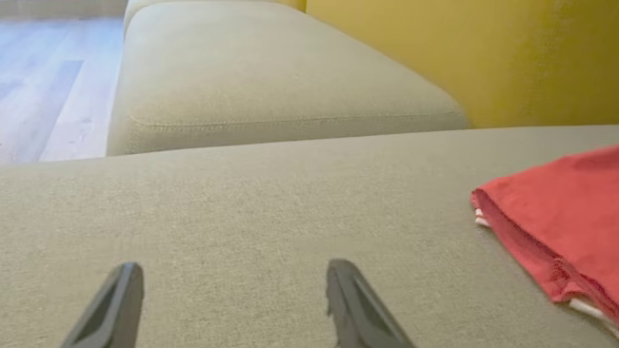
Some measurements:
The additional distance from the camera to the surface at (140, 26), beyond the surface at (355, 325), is 44.6 inches.
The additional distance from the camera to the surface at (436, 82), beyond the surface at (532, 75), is 7.1 inches.
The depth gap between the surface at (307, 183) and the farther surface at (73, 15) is 118.6 inches.
